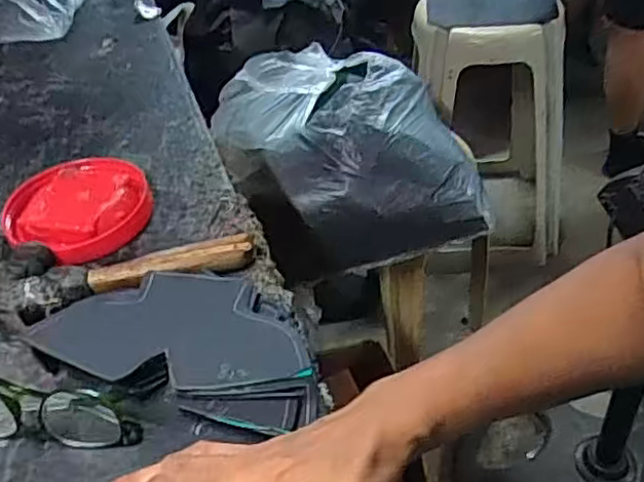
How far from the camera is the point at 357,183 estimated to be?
3.006ft

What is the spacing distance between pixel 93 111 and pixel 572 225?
3.811 feet

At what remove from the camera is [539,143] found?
1.374 m

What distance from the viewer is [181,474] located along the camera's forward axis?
0.340 meters

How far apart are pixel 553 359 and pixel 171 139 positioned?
17.77 inches

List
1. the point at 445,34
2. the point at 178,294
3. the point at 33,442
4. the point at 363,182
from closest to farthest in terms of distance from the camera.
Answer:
the point at 33,442, the point at 178,294, the point at 363,182, the point at 445,34

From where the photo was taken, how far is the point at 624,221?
79.4 centimetres

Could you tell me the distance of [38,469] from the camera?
1.403 ft

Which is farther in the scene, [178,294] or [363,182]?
[363,182]

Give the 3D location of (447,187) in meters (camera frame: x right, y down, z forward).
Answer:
(0.175, -0.075, 0.932)

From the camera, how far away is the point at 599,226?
1.558m

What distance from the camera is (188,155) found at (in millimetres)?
665

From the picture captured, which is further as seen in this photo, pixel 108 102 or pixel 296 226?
pixel 296 226

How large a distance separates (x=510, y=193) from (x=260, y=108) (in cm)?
93.3

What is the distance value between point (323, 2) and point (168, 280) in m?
0.966

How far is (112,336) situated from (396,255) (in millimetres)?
565

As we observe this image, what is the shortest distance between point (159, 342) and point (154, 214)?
0.508ft

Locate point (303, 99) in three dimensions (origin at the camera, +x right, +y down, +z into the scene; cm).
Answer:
(-2.7, -21.3, 101.8)

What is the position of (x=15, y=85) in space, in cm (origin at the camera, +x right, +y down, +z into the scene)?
(-35.8, -18.2, 81.0)

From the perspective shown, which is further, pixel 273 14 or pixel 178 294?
pixel 273 14

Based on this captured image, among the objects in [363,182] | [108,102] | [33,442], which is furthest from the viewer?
[363,182]

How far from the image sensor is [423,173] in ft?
3.054

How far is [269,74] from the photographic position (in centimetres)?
103.9
